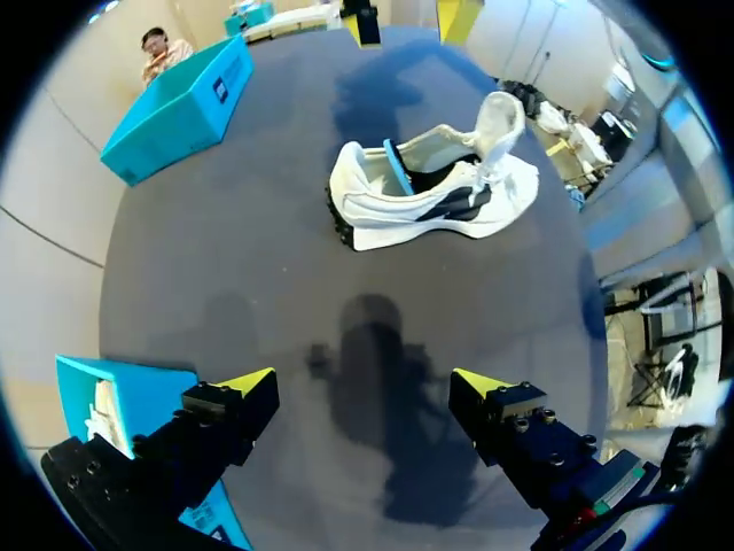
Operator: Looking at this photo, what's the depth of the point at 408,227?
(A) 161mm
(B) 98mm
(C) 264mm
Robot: C
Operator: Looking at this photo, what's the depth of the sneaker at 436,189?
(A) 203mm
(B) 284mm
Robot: A
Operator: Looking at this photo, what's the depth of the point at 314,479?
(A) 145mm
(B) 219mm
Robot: B
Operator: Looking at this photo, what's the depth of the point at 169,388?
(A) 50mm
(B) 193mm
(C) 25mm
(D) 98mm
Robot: B
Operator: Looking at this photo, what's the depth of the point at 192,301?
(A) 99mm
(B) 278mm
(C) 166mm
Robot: B
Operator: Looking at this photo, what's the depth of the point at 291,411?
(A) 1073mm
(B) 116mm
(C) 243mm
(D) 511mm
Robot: C
